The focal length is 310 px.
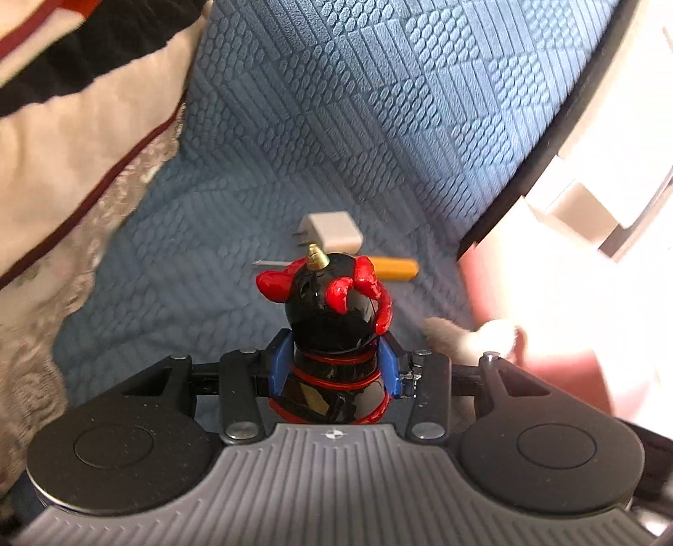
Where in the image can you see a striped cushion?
(80, 126)

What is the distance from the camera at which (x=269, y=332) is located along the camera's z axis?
21.9 centimetres

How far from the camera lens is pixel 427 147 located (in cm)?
29.6

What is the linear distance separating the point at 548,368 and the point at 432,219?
21.7 centimetres

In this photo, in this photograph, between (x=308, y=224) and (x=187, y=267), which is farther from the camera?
(x=308, y=224)

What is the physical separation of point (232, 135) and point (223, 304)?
0.572 ft

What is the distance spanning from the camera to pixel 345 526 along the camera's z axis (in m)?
0.037

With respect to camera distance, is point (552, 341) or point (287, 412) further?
point (552, 341)

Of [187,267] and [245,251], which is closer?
[187,267]

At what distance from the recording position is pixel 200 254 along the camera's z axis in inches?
9.12

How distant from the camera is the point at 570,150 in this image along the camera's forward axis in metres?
0.271

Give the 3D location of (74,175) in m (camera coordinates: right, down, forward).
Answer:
(-0.149, -0.051, 0.127)

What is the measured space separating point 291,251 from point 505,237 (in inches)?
9.03

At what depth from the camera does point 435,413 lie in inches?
2.61

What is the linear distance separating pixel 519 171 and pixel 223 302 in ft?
1.059

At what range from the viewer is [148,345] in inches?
6.81

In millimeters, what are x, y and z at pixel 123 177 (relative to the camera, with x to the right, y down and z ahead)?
(-167, -69, 199)

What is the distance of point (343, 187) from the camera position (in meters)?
0.338
